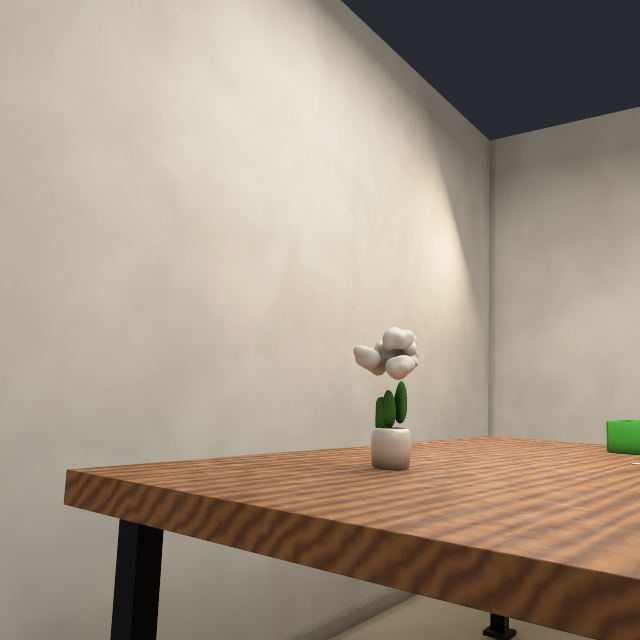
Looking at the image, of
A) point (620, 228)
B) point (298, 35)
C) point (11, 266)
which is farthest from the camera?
point (620, 228)

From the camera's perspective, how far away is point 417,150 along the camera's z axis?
304.3 centimetres

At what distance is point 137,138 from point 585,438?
2.78 m

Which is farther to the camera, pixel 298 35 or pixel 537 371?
pixel 537 371

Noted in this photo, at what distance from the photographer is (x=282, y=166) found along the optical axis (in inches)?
86.06

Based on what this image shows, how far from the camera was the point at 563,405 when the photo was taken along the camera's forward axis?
11.120 feet

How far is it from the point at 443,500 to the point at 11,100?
1.29 m

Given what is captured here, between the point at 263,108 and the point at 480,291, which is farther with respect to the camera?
the point at 480,291

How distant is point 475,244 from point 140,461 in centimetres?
254.1

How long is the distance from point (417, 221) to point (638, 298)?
4.220 feet

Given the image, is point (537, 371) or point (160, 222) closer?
point (160, 222)

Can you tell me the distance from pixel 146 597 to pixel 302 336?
4.215ft

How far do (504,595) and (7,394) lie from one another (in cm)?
118.5

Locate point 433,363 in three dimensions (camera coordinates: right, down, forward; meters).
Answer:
(0.577, 0.221, 3.084)

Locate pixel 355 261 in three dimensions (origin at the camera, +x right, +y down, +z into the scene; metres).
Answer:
(0.149, -0.245, 2.544)

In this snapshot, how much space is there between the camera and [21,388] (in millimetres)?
1396

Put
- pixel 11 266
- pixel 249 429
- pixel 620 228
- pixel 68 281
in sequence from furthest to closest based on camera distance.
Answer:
1. pixel 620 228
2. pixel 249 429
3. pixel 68 281
4. pixel 11 266

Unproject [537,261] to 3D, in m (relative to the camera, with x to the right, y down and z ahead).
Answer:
(1.282, -0.345, 3.575)

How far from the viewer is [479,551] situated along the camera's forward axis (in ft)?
2.00

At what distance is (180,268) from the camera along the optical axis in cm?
178.8

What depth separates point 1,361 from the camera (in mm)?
1363

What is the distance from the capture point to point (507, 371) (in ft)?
11.82

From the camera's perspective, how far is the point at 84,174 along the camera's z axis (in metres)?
1.55
